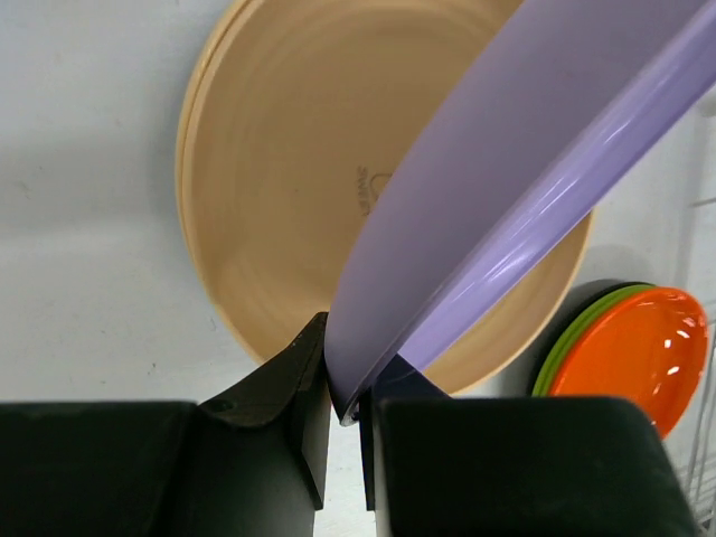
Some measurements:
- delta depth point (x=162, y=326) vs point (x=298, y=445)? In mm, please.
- 142 mm
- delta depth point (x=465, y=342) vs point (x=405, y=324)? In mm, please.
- 166 mm
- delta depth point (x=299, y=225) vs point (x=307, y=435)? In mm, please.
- 138 mm
